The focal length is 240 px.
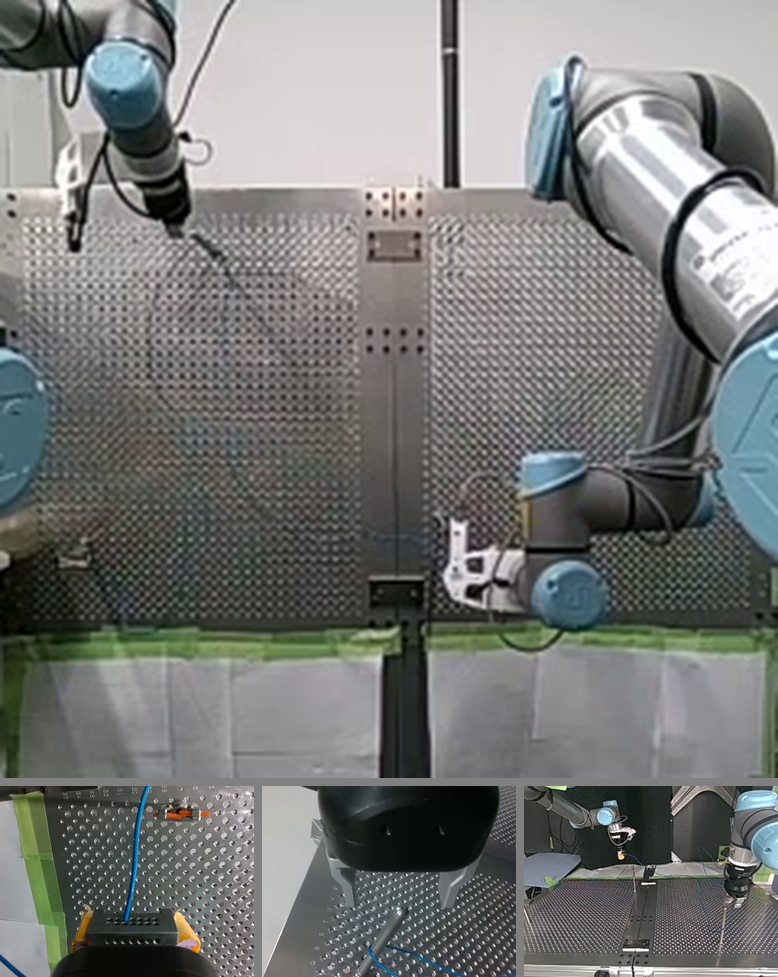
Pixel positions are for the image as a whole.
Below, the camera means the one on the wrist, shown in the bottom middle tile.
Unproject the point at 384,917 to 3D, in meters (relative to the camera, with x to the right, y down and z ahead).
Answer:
(-0.008, 0.056, 0.369)

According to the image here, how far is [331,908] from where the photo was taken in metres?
0.35

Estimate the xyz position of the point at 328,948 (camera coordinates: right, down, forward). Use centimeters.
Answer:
(-8.0, 8.8, 31.4)

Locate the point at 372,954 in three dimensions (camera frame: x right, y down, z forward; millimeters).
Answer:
(-18, 75, 247)

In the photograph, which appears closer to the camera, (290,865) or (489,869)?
(290,865)

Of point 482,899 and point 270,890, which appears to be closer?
point 270,890

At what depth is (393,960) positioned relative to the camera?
13.07 inches

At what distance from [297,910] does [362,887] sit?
0.354 feet

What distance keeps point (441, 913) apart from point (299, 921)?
228 mm

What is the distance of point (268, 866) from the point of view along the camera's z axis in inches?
15.32

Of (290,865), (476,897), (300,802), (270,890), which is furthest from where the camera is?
(300,802)

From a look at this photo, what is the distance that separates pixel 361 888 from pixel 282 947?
0.15 meters

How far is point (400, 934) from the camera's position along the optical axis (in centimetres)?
36.5

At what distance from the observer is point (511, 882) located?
52.0cm

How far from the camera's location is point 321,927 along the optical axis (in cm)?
32.9

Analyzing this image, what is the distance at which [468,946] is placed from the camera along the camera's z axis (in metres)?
0.39

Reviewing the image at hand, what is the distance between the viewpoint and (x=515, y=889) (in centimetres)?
51.0

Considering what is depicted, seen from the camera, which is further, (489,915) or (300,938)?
(489,915)

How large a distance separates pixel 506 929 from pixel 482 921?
0.05m

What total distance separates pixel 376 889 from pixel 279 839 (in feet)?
0.64

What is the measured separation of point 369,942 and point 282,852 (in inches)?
8.66

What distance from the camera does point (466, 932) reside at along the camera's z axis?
0.40m

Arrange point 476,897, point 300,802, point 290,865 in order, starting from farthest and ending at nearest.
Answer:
1. point 300,802
2. point 476,897
3. point 290,865
